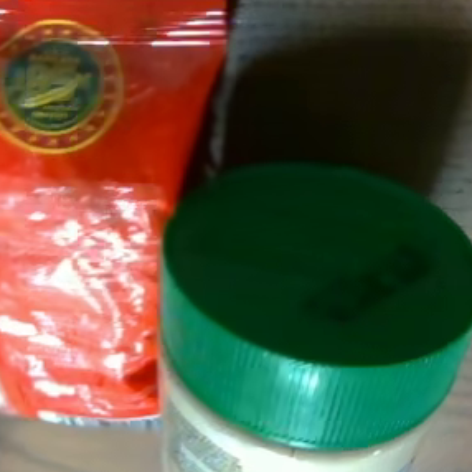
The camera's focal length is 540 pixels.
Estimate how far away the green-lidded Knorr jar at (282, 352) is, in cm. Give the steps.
Actual size ≈ 5.6 cm
Opposite edges: (164, 352), (464, 352)
Size in the image = 464 − 164 = 300 px
Depth = focal length × actual size ÷ size in the image = 540 × 5.6 ÷ 300 = 10.1 cm
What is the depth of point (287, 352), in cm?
8.9
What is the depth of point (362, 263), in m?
0.11
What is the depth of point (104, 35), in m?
0.11
